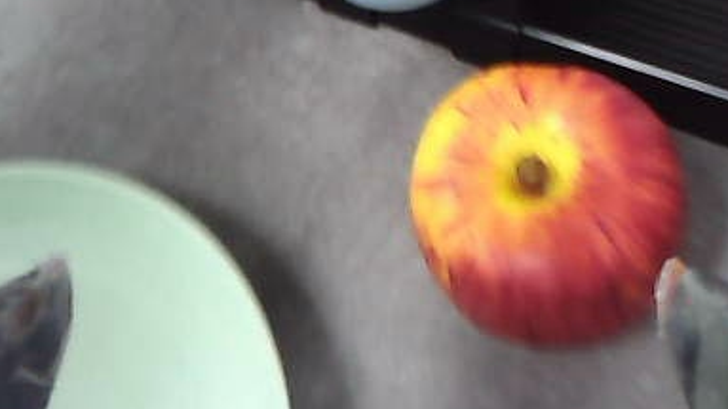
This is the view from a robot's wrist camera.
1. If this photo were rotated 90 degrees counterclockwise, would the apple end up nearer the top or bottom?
top
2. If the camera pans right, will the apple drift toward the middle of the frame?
yes
